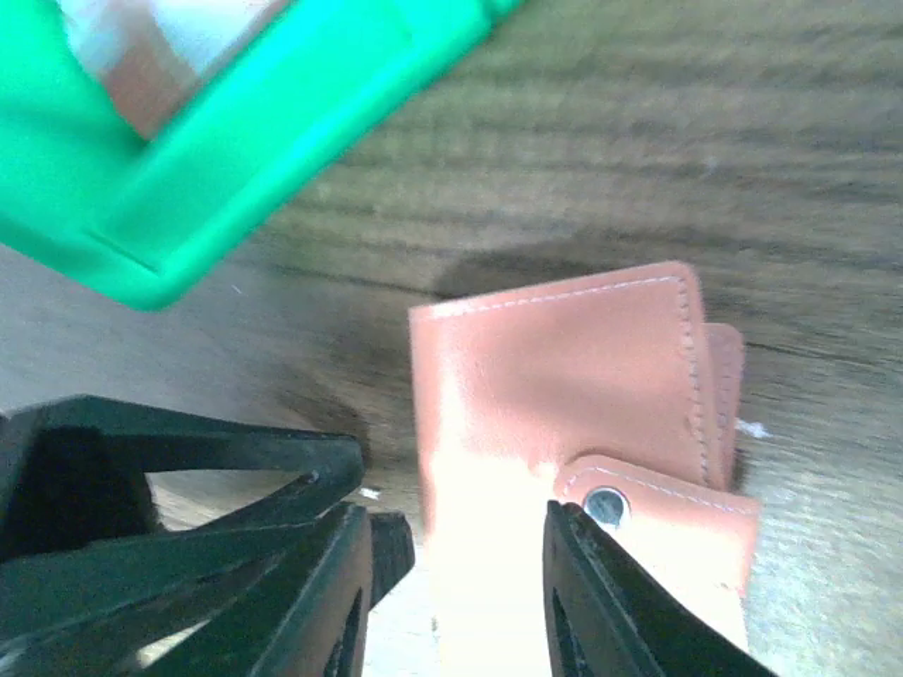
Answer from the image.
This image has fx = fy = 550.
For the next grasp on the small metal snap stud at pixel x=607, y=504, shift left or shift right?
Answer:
Right
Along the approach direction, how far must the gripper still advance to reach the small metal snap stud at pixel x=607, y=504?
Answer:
0.9 inches
